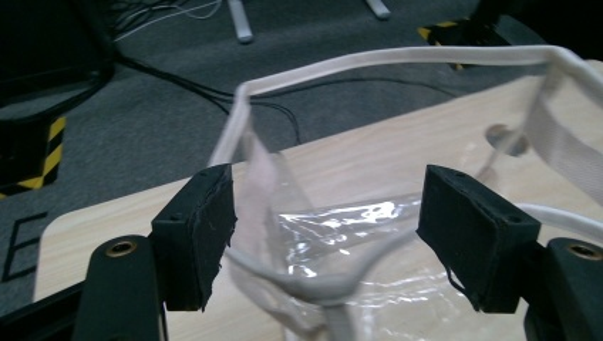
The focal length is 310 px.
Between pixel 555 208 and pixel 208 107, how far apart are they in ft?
4.13

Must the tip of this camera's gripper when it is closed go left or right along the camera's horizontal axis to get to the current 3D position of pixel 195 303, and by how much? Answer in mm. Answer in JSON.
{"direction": "left", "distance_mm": 35}

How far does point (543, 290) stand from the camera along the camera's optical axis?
0.210ft

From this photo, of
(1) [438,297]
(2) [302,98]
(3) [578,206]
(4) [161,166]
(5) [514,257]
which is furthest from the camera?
(2) [302,98]

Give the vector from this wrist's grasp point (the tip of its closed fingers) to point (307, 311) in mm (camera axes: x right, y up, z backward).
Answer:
(-4, -123, -171)

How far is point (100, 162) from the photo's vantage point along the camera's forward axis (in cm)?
118.1

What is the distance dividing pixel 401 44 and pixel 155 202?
155.5 centimetres

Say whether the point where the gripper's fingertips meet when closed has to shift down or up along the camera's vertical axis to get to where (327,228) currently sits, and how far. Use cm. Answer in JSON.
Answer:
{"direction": "down", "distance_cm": 5.4}

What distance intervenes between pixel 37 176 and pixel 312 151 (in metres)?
1.22

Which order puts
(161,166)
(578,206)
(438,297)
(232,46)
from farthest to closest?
(232,46)
(161,166)
(578,206)
(438,297)

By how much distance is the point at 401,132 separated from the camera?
405 millimetres

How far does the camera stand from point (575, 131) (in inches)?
15.80

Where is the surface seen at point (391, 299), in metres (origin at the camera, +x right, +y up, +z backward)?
(0.085, -0.121, -0.290)

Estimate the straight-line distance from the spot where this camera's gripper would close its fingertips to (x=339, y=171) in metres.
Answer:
0.26

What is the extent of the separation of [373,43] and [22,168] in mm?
1611

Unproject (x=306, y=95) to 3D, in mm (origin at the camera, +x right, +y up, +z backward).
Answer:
(23, 333, -1375)

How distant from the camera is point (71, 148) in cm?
121.9

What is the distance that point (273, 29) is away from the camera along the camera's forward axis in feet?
5.45

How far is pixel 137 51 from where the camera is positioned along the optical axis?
5.155ft

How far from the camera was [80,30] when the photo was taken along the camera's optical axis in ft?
4.10

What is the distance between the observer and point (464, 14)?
1.72m

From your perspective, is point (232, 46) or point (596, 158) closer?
point (596, 158)

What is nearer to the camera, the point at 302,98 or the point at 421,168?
the point at 421,168

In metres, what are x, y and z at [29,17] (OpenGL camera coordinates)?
(-1.020, 0.574, -1.151)

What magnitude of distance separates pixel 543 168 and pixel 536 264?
0.39 m

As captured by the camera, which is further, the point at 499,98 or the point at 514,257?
the point at 499,98

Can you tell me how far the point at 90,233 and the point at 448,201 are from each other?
0.37m
